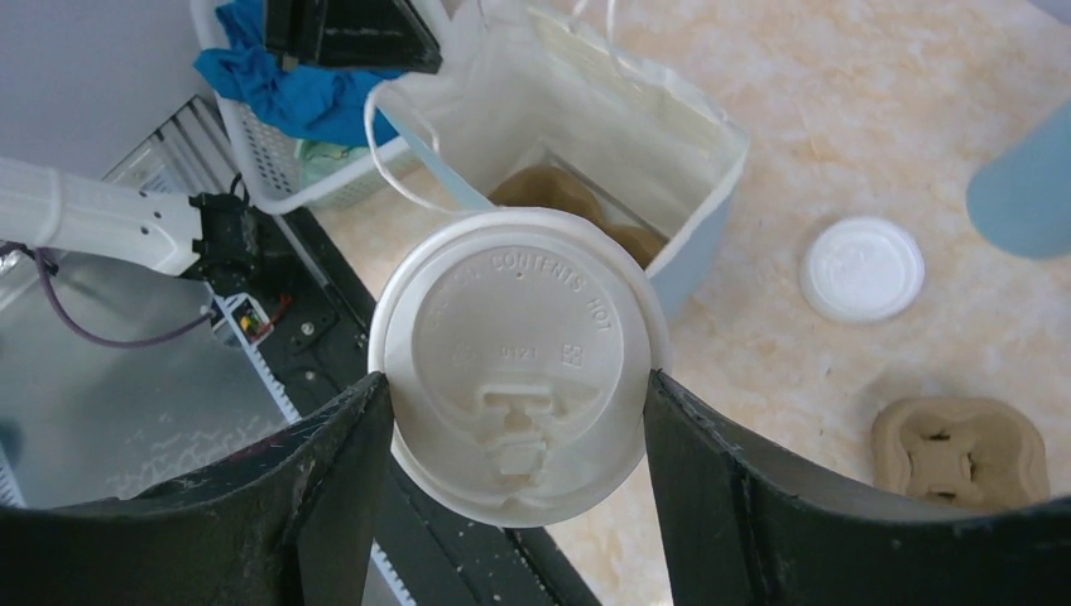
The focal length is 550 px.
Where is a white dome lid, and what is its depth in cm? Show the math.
Location: (513, 328)
Edges: (479, 214), (565, 519)
Span in the image = sqrt((565 - 479)^2 + (519 - 214)^2) = 317 px
Actual span: about 8.8 cm
Depth = focal length * actual span / span in the image = 550 * 8.8 / 317 = 15.3 cm
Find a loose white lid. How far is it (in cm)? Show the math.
Location: (863, 269)
Edges: (862, 216), (862, 323)
Span in the image = 323 - 216 = 107 px
Actual span: about 9.6 cm
Depth = focal length * actual span / span in the image = 550 * 9.6 / 107 = 49.3 cm
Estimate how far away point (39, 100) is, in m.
0.64
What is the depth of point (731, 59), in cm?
59.1
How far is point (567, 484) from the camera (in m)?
0.15
